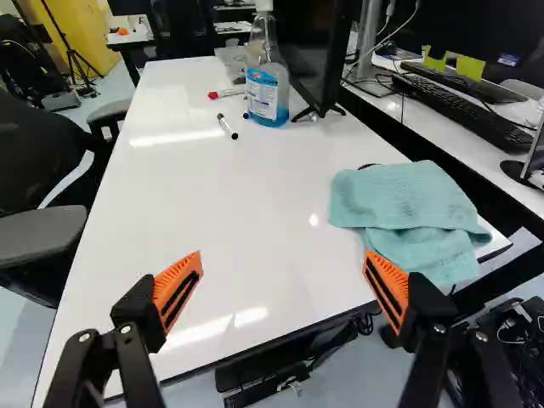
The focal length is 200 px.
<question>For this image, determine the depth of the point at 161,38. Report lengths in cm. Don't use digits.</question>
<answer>One hundred twelve centimetres.</answer>
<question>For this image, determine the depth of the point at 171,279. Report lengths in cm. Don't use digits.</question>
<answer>Fourteen centimetres.</answer>
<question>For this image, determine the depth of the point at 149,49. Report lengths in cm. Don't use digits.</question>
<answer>One hundred thirty-three centimetres.</answer>
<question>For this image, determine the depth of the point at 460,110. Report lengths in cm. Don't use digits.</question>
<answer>Fifty-one centimetres.</answer>
